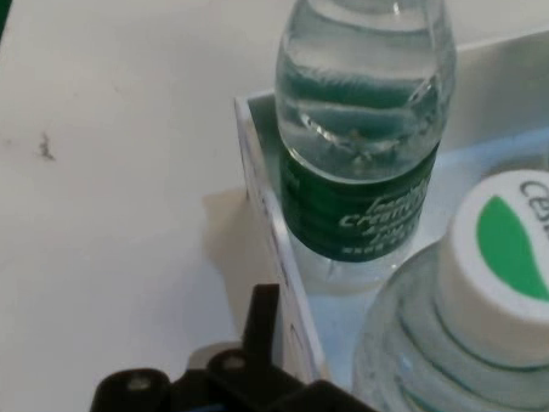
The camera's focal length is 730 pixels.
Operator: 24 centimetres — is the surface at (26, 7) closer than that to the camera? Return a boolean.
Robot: False
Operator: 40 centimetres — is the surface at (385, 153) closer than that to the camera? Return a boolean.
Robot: True
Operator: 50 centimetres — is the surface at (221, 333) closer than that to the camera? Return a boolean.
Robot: True
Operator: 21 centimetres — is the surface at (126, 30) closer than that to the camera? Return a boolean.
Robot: False
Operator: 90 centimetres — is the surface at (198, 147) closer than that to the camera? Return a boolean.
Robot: True
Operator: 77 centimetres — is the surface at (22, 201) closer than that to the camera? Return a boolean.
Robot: True
